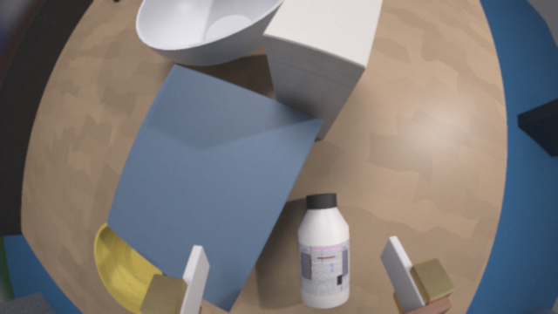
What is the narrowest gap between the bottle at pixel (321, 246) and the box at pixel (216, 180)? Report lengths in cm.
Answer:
1.5
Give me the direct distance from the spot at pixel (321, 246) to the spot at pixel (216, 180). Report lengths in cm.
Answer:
10.5
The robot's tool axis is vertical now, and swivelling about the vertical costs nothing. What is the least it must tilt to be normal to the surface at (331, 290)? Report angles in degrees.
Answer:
8
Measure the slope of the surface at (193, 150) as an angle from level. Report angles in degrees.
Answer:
0
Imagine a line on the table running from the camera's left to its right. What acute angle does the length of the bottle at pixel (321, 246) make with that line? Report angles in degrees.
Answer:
86
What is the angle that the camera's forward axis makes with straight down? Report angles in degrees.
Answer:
9
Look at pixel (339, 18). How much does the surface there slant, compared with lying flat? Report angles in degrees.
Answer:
0
